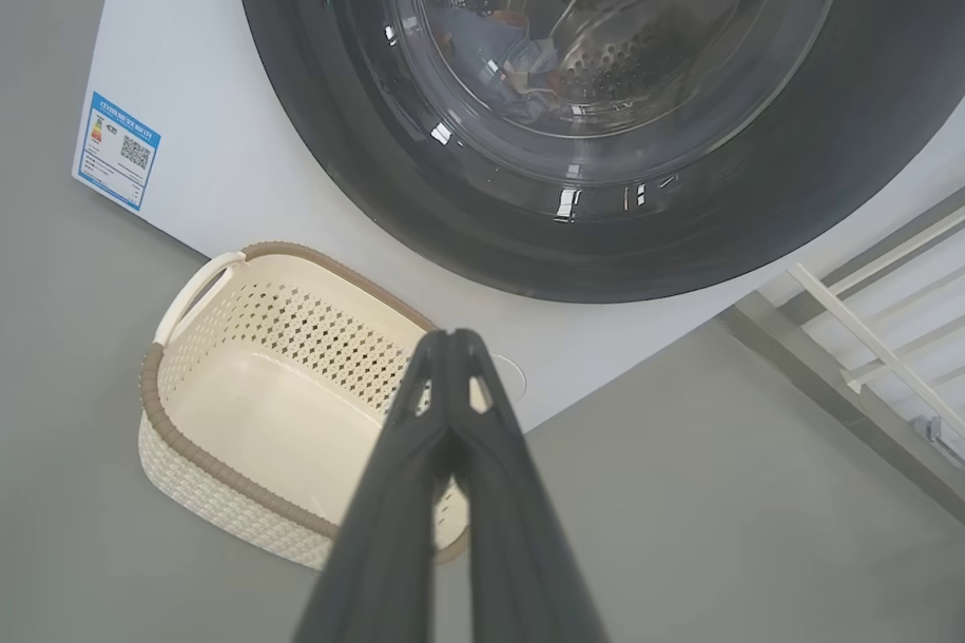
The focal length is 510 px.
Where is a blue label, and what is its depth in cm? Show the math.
Position in the image: (117, 151)
Edges: (82, 142), (154, 163)
Size in the image = √((154 − 82)² + (163 − 142)²) = 75 px
Physical size ≈ 7.6 cm
Distance = focal length × physical size ÷ size in the image = 510 × 7.6 ÷ 75 = 51.7 cm
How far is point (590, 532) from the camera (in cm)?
71.6
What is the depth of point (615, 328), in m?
0.55
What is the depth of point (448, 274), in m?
0.54
